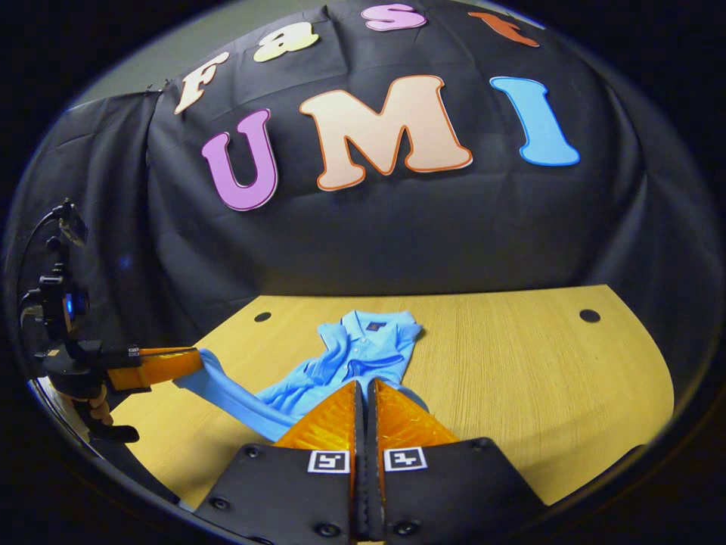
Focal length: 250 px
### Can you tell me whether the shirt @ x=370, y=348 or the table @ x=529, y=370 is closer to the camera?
the table

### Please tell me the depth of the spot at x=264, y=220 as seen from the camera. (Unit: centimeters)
62.9 cm

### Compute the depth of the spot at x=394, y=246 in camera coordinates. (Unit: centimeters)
56.7 cm

